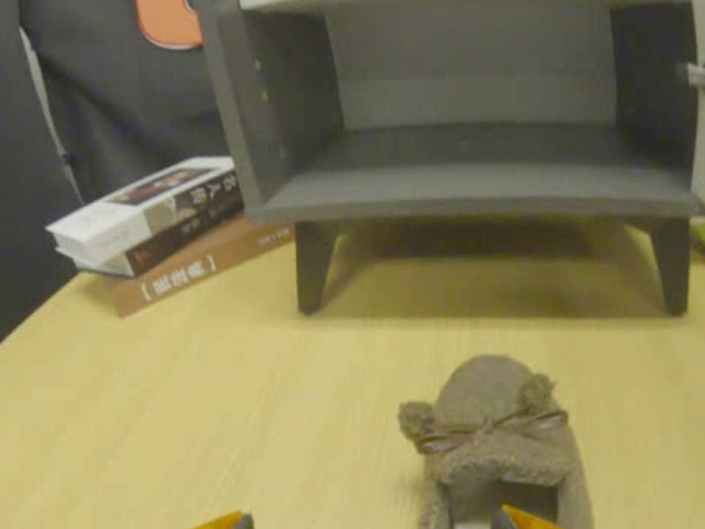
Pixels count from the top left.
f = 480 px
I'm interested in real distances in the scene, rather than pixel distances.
Going straight from point (402,48) to point (242,245) covers 13 in.
Point (402,48) appears at a camera distance of 21 in.
In the depth comparison of point (393,396) and point (242,245), the closer one is point (393,396).
Along the camera's viewing axis, point (113,393) is 15 in out.
Between point (698,190) and point (535,254), the nearer to the camera turns out to be point (698,190).
Point (202,311) is at a depth of 19 in.
Straight-line distance, point (393,396) to point (698,190): 11 in.
